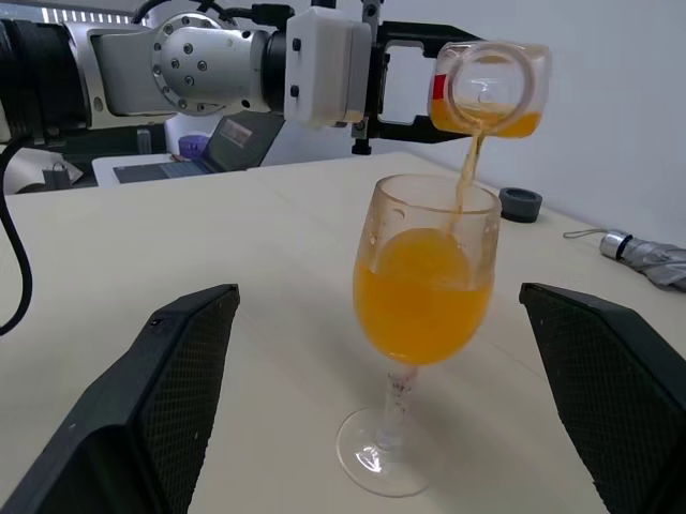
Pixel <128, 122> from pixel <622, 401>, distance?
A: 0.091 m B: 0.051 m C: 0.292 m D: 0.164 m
C
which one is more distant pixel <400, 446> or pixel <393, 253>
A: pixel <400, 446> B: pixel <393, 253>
A
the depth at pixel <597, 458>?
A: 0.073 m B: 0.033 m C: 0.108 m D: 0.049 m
A
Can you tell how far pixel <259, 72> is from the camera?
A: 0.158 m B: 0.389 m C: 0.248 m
C
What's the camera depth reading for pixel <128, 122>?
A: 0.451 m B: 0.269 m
B
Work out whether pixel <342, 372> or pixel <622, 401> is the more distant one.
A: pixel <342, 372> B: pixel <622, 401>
A
